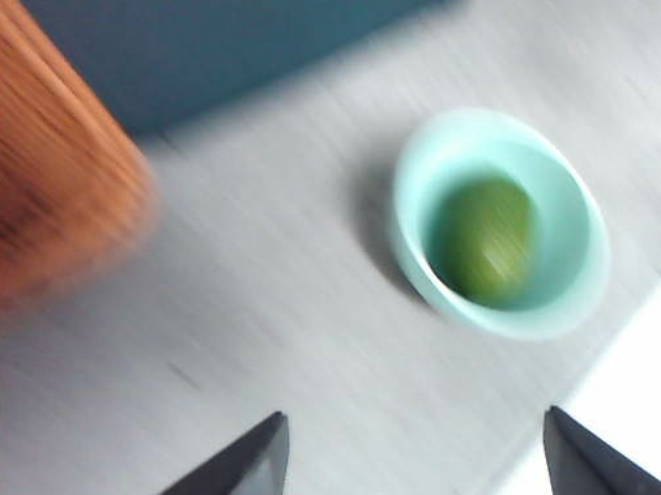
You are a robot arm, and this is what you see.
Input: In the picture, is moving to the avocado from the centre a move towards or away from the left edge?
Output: away from
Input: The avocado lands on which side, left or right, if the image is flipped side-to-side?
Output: left
